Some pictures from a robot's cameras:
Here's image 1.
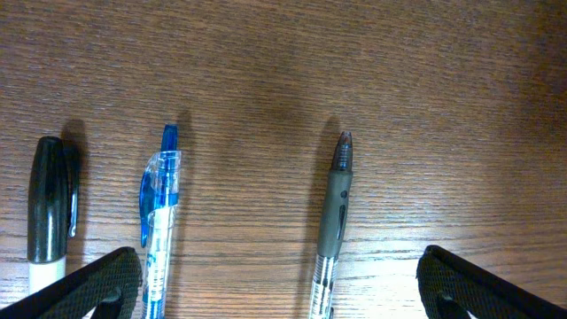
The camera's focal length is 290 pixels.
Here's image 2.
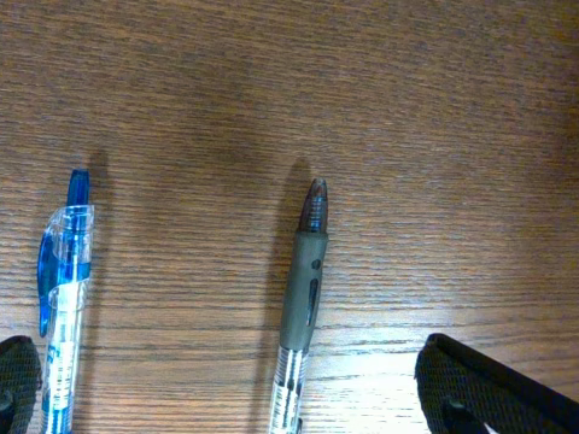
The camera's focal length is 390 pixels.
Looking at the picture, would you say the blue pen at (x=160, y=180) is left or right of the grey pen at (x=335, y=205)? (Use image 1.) Left.
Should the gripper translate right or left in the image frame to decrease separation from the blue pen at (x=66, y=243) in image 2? Left.
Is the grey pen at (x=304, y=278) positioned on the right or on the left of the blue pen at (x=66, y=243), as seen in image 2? Right.
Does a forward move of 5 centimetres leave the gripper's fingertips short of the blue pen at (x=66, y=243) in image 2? No.
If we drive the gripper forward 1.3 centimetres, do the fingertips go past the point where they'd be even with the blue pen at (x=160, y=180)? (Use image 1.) No.
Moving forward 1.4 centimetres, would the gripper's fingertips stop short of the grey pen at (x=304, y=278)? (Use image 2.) Yes.
